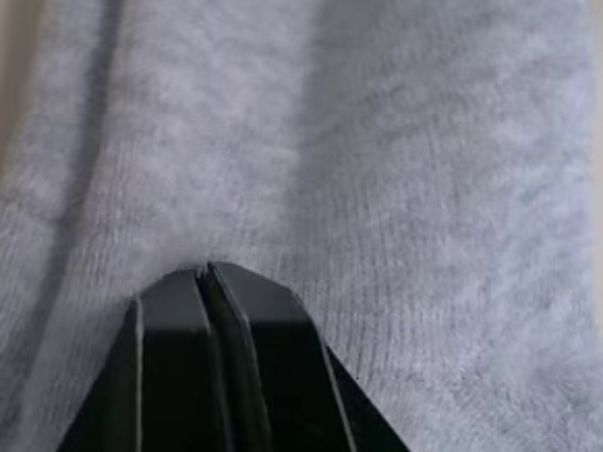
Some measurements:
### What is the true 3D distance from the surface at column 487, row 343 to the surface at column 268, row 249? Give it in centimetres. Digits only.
3.0

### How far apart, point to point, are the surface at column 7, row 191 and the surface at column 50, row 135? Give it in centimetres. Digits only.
0.9

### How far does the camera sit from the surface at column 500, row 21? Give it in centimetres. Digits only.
12.0

